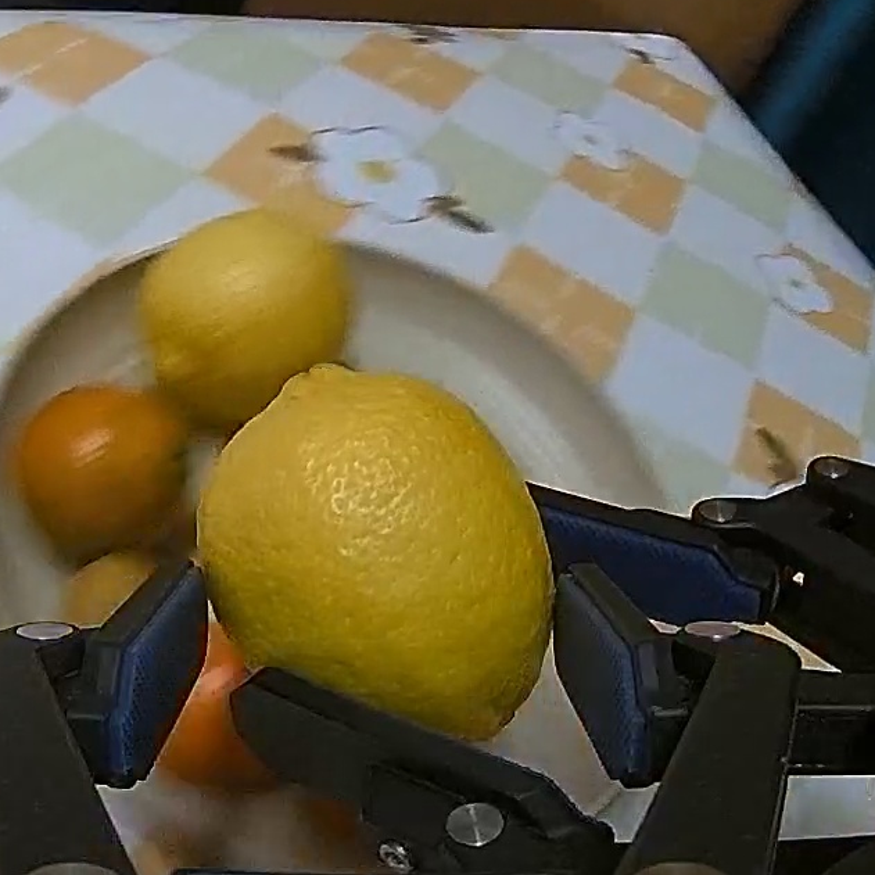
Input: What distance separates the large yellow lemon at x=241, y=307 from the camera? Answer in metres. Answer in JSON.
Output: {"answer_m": 0.265}
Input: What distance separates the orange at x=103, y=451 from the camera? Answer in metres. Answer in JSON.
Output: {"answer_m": 0.232}
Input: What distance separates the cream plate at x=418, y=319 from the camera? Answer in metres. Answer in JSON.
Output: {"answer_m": 0.332}
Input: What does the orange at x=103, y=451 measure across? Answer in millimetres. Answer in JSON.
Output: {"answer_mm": 41}
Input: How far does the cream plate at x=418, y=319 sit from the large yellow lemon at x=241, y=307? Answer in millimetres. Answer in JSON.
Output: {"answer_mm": 82}
